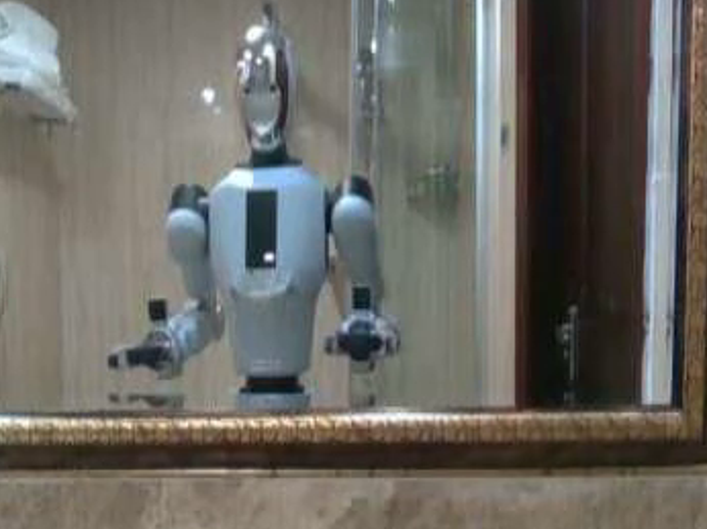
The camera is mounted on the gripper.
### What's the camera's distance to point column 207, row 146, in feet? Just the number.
10.5

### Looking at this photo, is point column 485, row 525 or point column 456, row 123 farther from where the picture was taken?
point column 456, row 123

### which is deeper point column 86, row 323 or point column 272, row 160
point column 86, row 323

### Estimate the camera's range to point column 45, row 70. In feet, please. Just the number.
8.8

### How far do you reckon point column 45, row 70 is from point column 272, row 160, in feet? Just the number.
5.0

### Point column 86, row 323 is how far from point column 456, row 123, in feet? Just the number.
6.0

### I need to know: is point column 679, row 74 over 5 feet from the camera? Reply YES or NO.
NO

